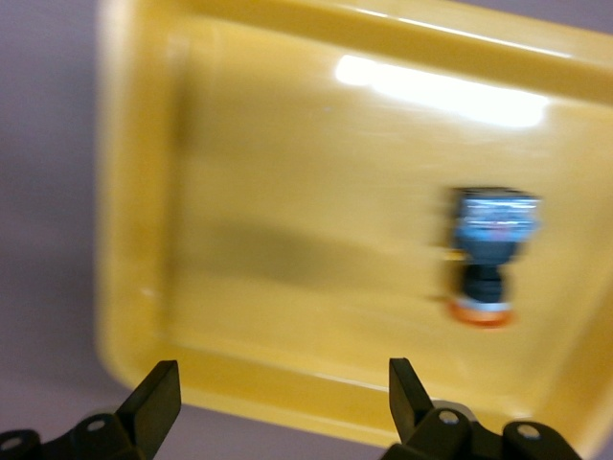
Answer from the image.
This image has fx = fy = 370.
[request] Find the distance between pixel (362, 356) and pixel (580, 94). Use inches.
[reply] Roughly 7.9 in.
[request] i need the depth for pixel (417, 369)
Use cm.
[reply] 25.8 cm from the camera.
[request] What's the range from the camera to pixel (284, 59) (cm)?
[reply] Its depth is about 19.7 cm.
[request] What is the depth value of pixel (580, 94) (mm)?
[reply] Close to 188 mm.
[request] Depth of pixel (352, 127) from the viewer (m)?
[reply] It's 0.206 m away.
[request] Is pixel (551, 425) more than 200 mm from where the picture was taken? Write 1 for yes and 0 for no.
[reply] 1
